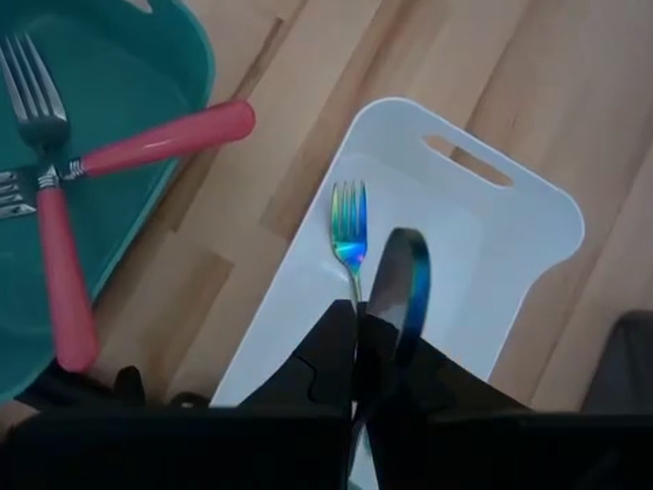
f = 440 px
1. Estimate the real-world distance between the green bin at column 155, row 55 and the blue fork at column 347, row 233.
156 millimeters
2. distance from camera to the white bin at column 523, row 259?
273 millimeters
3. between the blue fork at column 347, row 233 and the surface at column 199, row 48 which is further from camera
the blue fork at column 347, row 233
